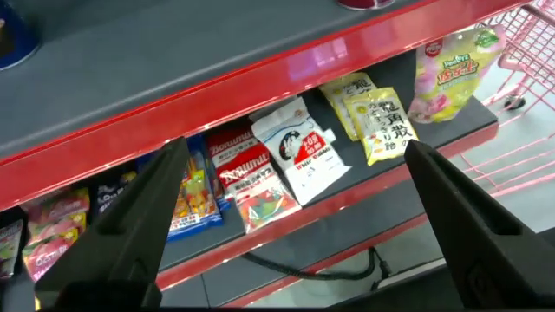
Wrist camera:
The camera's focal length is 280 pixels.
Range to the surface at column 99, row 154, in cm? The depth is 24.5 cm.
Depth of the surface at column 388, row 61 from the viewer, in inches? It's 30.5 in away.
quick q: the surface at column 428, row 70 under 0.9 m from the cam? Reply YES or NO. YES
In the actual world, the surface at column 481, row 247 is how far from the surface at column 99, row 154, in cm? Approximately 26.9 cm.
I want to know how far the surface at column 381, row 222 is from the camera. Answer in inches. I'd estimate 38.4 in.
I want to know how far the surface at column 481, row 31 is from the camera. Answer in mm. 547 mm from the camera.
